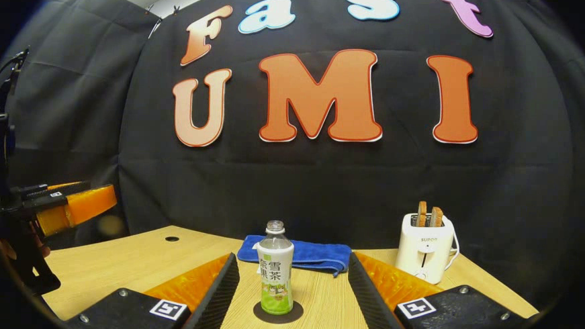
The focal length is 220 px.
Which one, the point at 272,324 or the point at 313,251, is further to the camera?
the point at 313,251

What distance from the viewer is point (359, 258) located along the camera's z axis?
0.427ft

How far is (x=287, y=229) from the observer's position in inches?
25.93

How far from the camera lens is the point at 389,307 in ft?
0.236

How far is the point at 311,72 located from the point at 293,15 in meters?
0.339

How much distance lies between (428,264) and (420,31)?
2.509 ft

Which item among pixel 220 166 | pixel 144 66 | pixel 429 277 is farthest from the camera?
pixel 144 66

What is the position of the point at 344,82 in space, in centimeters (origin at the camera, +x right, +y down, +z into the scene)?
(15.1, -26.6, 57.0)

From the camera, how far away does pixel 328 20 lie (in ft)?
1.964

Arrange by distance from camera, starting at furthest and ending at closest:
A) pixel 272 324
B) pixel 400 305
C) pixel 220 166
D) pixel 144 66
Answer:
pixel 144 66
pixel 220 166
pixel 272 324
pixel 400 305

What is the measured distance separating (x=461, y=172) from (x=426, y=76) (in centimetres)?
33.1

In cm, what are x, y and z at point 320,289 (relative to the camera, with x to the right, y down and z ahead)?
(6.2, 30.9, 39.7)

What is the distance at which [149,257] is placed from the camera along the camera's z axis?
0.476m

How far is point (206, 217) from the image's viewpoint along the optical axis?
0.753 metres

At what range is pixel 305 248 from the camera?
576 mm

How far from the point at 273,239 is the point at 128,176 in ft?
3.209

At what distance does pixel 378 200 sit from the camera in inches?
22.29

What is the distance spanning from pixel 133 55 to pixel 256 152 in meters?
1.116

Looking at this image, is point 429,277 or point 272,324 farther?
point 429,277

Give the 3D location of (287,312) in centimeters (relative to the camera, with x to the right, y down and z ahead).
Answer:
(-0.9, 30.3, 30.4)

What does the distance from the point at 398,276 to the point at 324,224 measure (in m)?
0.538

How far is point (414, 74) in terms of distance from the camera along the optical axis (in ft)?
1.667

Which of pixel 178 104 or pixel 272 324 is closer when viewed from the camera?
pixel 272 324
